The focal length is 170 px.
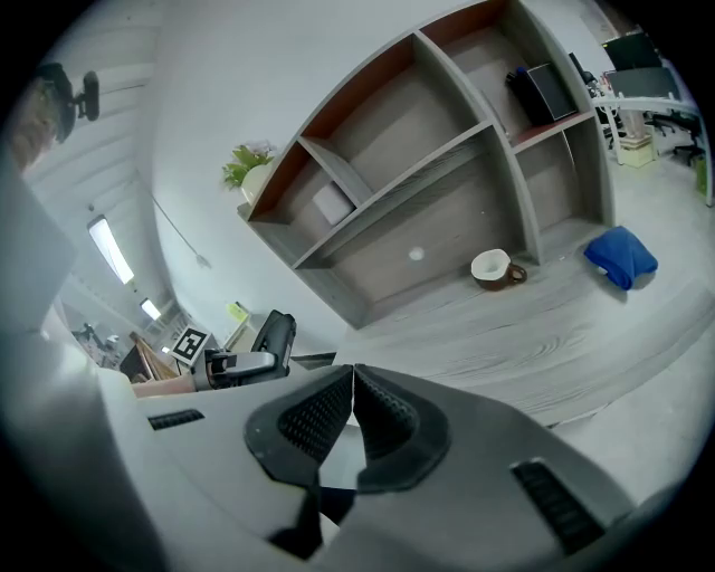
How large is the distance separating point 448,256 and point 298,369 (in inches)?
50.35

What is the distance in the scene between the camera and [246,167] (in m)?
0.382

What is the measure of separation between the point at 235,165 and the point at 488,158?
0.676 m

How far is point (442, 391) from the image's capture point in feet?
0.231

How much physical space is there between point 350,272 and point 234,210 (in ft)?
2.201

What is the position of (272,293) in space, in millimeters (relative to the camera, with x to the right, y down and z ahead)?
(-571, 54, 1039)

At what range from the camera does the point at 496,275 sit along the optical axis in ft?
1.037

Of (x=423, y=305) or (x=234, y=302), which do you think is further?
(x=234, y=302)

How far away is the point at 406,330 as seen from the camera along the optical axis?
47.7 centimetres

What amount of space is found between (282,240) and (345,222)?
27.6 cm

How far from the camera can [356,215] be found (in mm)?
364

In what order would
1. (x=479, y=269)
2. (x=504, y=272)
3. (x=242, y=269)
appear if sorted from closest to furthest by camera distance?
1. (x=504, y=272)
2. (x=479, y=269)
3. (x=242, y=269)

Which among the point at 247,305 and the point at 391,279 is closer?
the point at 391,279

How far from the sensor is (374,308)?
682 millimetres

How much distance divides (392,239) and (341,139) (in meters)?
0.327

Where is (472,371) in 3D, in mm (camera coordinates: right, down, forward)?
(218, 167, 269)

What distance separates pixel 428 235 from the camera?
1.564 ft

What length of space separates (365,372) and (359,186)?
1.371 ft

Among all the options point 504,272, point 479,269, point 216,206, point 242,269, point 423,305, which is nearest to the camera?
point 504,272

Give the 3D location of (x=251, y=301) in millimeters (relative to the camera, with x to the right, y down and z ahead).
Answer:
(-847, 127, 1206)

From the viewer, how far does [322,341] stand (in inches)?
48.80

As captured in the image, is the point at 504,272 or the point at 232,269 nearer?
the point at 504,272

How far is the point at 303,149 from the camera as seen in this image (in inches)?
13.40
